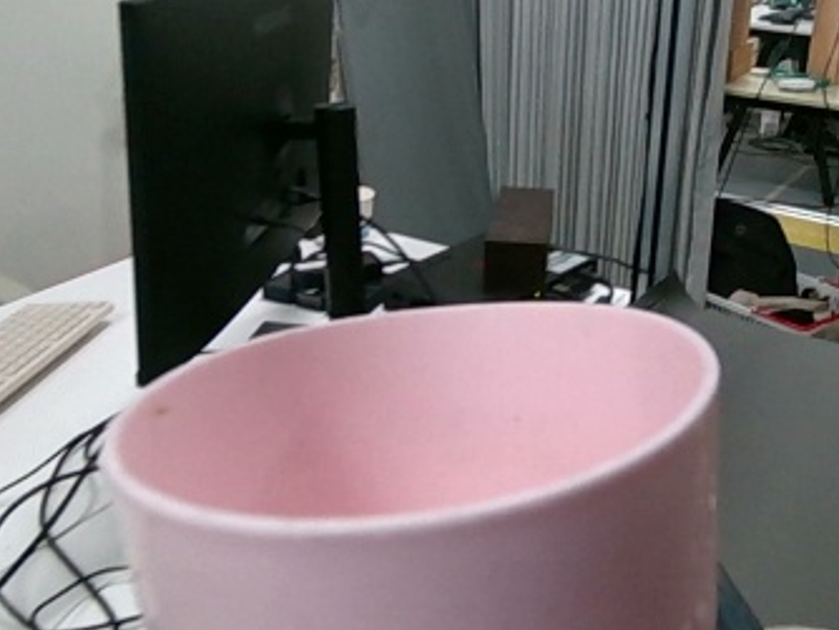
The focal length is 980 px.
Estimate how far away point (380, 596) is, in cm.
8.4
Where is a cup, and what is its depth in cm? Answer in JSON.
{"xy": [418, 535], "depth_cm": 8.4}
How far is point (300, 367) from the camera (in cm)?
13.6
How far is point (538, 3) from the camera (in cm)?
259.0
